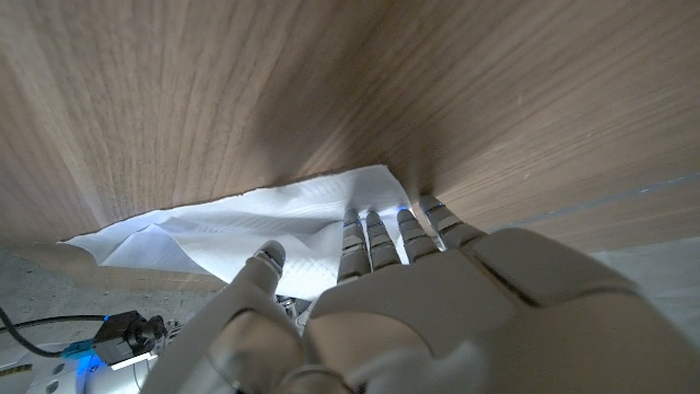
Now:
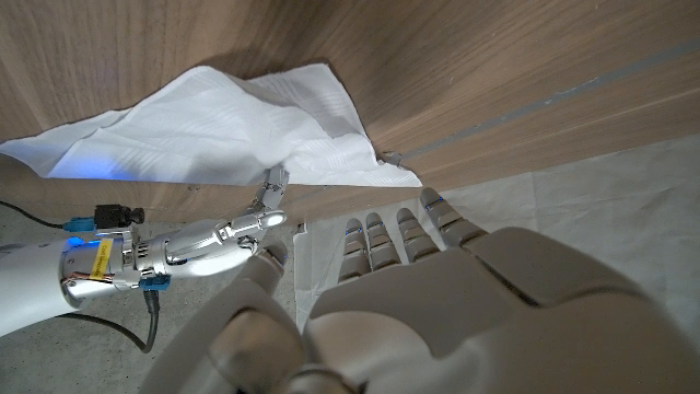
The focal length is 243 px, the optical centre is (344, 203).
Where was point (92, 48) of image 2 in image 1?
[155, 166]
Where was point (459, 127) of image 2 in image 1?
[526, 215]
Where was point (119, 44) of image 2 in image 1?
[180, 162]
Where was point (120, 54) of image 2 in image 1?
[180, 169]
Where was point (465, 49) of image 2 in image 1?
[550, 149]
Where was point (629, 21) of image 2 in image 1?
out of view
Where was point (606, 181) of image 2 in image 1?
out of view
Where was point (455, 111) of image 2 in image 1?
[524, 201]
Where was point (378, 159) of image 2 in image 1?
hidden
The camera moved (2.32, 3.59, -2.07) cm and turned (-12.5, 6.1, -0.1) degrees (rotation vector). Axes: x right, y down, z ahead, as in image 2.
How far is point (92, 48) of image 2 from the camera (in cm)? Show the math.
Match in image 1: (155, 166)
Lens distortion: small, but non-square pixels can throw off triangulation
Depth ≈ 14.9 cm
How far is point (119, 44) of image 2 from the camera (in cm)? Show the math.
Match in image 1: (180, 162)
Lens distortion: small, but non-square pixels can throw off triangulation
Depth ≈ 14.7 cm
